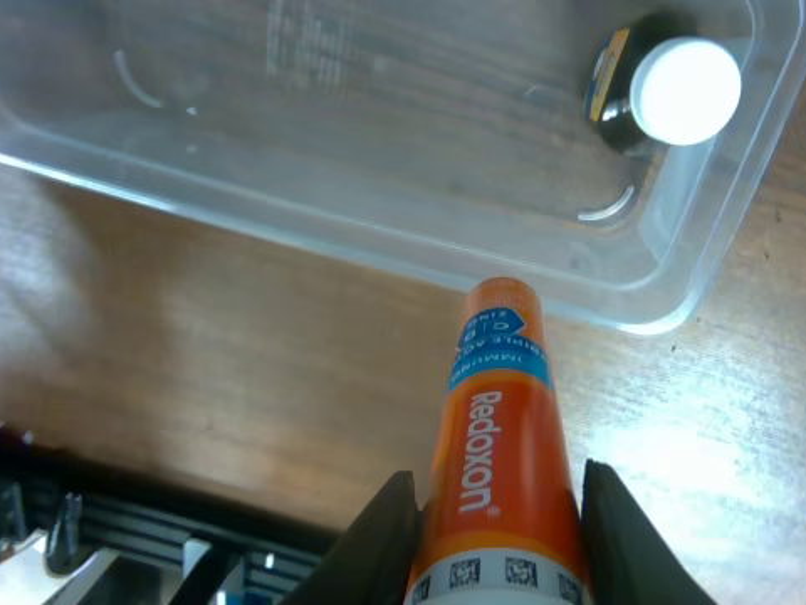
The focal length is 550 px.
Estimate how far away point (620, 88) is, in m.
0.197
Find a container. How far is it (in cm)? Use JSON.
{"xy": [360, 128], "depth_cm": 29.0}
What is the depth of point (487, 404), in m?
0.102
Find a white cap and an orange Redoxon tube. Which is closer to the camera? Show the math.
White cap: at (685, 83), depth ≈ 16.0 cm
Orange Redoxon tube: at (502, 555), depth ≈ 7.3 cm
Comparison: 7.3 < 16.0
Closer to the camera: orange Redoxon tube
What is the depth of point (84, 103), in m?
0.302
